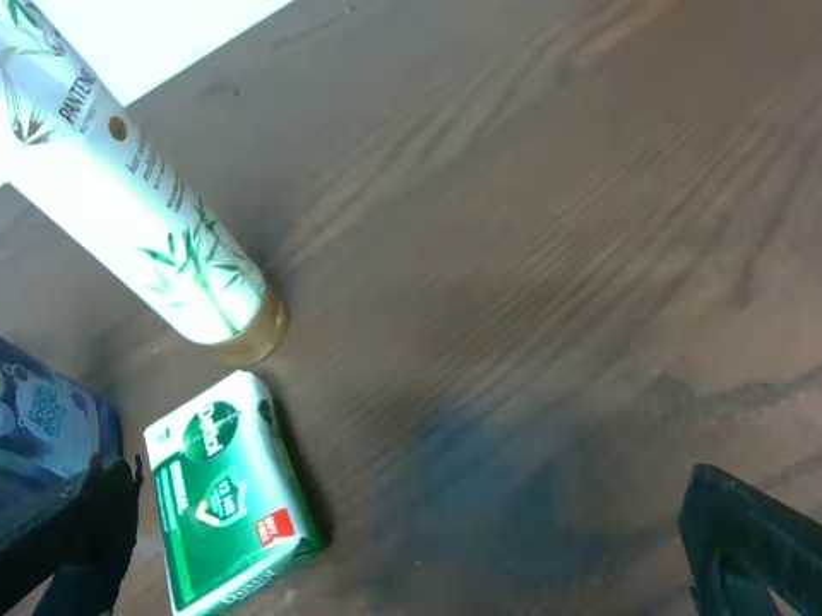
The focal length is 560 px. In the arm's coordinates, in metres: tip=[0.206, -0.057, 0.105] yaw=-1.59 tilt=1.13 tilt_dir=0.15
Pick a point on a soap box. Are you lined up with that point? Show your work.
Soap box: at (225, 488)
Spot straight below the gripper: below the image
Offset right in the image: about -0.107 m
Offset up in the image: about 0.047 m
Image right, in the arm's axes = (cos(yaw), sin(yaw)) = (cos(-1.59), sin(-1.59)) = (-0.019, -1.000)
Image up, in the arm's axes = (-sin(yaw), cos(yaw)) = (1.000, -0.019)
Move = offset right * image right + offset up * image up = -0.107 * (-0.019, -1.000) + 0.047 * (1.000, -0.019) = (0.049, 0.106) m
Goal = tip + move = (0.206, -0.057) + (0.049, 0.106) = (0.255, 0.049) m
Length of the move = sqrt(0.049^2 + 0.106^2) = 0.117 m
Lined up (within 0.02 m)? 0.117 >= 0.02, so no
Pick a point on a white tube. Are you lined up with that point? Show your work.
White tube: at (120, 171)
Spot straight below the gripper: below the image
Offset right in the image: about -0.113 m
Offset up in the image: about 0.136 m
Image right, in the arm's axes = (cos(yaw), sin(yaw)) = (cos(-1.59), sin(-1.59)) = (-0.019, -1.000)
Image up, in the arm's axes = (-sin(yaw), cos(yaw)) = (1.000, -0.019)
Move = offset right * image right + offset up * image up = -0.113 * (-0.019, -1.000) + 0.136 * (1.000, -0.019) = (0.138, 0.110) m
Goal = tip + move = (0.206, -0.057) + (0.138, 0.110) = (0.344, 0.053) m
Length of the move = sqrt(0.138^2 + 0.110^2) = 0.176 m
Lined up (within 0.02 m)? 0.176 >= 0.02, so no
